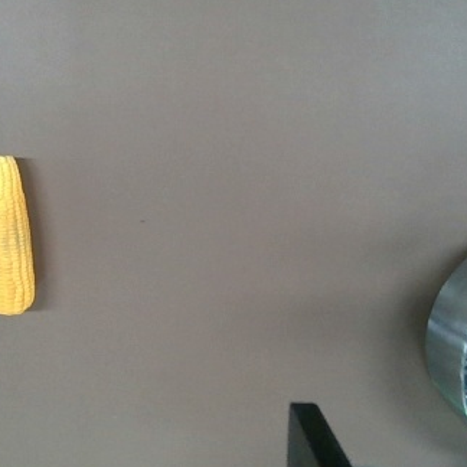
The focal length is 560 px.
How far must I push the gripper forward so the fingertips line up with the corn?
approximately 14.3 inches
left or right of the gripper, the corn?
left
